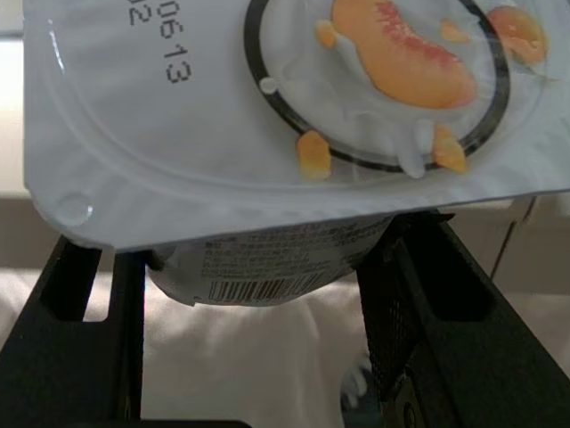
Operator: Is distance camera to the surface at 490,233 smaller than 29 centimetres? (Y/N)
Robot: N
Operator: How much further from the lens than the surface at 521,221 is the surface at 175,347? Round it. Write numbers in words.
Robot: Twenty-nine centimetres
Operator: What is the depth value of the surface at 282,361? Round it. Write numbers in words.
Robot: Seventy-six centimetres
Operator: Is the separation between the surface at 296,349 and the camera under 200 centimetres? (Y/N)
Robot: Y
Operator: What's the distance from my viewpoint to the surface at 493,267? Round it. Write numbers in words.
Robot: Fifty-two centimetres
